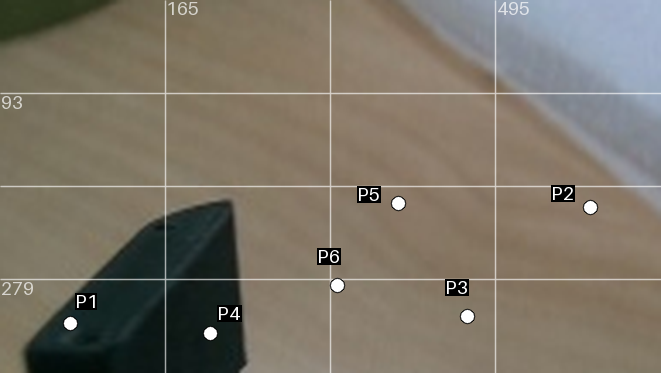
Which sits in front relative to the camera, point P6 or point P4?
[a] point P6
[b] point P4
b
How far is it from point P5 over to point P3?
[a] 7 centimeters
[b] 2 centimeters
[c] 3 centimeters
c
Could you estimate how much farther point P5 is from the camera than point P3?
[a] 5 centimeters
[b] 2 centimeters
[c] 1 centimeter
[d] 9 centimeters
b
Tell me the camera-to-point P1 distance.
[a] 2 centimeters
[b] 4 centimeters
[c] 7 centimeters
c
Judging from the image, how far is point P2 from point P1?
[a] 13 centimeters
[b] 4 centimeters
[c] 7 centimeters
a
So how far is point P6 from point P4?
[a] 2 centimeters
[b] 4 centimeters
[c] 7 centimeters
c
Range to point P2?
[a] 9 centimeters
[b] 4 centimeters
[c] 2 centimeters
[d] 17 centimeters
d
